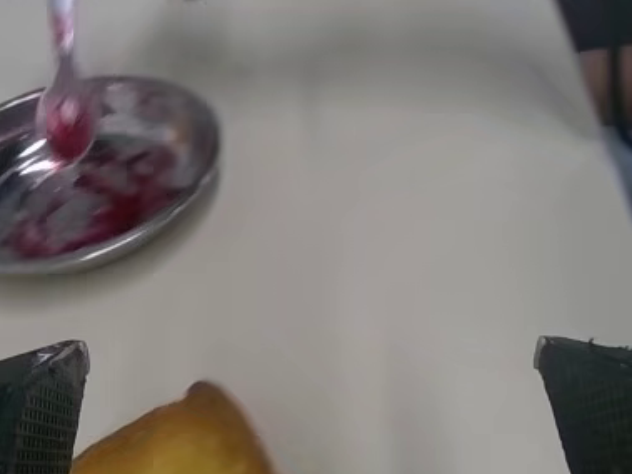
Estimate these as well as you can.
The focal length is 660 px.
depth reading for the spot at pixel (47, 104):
0.312 metres.
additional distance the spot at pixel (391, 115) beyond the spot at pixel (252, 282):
0.080 metres.
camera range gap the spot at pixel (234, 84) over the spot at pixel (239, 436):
0.188 metres.
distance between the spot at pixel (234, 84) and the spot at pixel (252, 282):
0.152 metres.
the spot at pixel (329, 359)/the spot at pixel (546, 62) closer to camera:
The spot at pixel (329, 359).
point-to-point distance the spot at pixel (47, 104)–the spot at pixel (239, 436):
0.209 metres.
